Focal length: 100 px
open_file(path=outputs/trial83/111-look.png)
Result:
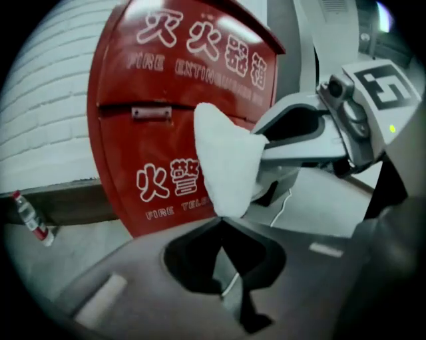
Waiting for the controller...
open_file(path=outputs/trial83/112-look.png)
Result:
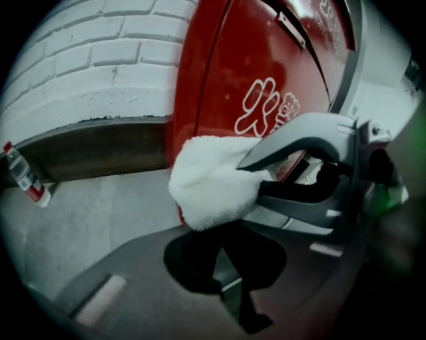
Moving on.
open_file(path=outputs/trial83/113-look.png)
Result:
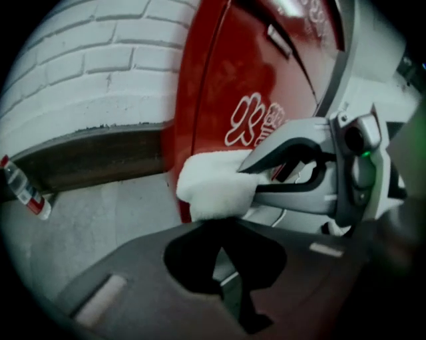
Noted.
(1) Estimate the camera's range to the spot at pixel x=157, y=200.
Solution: 234 mm
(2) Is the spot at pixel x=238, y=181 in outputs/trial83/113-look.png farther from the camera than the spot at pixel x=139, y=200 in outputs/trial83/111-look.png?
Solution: No
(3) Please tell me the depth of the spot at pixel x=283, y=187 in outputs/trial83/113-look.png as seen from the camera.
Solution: 86 mm
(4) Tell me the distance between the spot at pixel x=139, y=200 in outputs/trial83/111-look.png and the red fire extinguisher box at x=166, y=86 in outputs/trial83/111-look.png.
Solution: 151 mm
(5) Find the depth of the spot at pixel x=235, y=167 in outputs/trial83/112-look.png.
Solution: 97 mm
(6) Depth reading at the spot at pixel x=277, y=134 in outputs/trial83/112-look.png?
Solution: 74 mm
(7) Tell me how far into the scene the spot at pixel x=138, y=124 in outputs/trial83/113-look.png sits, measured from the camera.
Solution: 202 mm
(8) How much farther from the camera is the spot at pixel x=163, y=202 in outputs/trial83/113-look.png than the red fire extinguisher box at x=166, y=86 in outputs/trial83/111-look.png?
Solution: 147 mm
